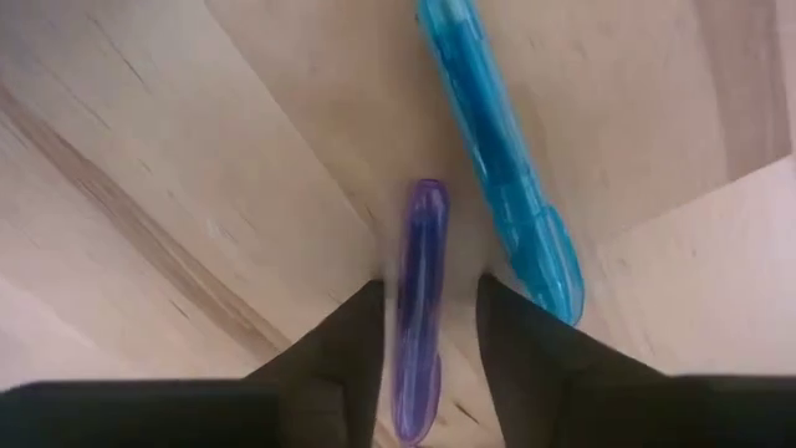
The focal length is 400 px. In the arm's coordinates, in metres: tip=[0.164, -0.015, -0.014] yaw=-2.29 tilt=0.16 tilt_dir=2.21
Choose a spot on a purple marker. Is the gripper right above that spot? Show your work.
Purple marker: pixel (419, 305)
Going straight down, the gripper lands at: (432, 295)
Error right in the picture ~ -0.004 m
Error up in the picture ~ 0.000 m
Picture right, in the arm's axes = (cos(yaw), sin(yaw)) = (cos(-2.29), sin(-2.29)) = (-0.659, -0.752)
Picture up, in the arm's axes = (-sin(yaw), cos(yaw)) = (0.752, -0.659)
Move = error right * picture right + error up * picture up = -0.004 * (-0.659, -0.752) + 0.000 * (0.752, -0.659) = (0.003, 0.003) m
New position = tip + move = (0.164, -0.015) + (0.003, 0.003) = (0.167, -0.012) m
Distance to move = sqrt(0.003**2 + 0.003**2) = 0.004 m
Lined up (within 0.02 m)? 0.004 < 0.02, so yes
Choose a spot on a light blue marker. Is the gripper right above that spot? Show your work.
Light blue marker: pixel (504, 163)
Going straight down, the gripper lands at: (432, 295)
Error right in the picture ~ 0.013 m
Error up in the picture ~ 0.038 m
Picture right, in the arm's axes = (cos(yaw), sin(yaw)) = (cos(-2.29), sin(-2.29)) = (-0.659, -0.752)
Picture up, in the arm's axes = (-sin(yaw), cos(yaw)) = (0.752, -0.659)
Move = error right * picture right + error up * picture up = 0.013 * (-0.659, -0.752) + 0.038 * (0.752, -0.659) = (0.020, -0.035) m
New position = tip + move = (0.164, -0.015) + (0.020, -0.035) = (0.184, -0.050) m
Distance to move = sqrt(0.020**2 + (-0.035)**2) = 0.040 m
Lined up (within 0.02 m)? 0.040 >= 0.02, so no
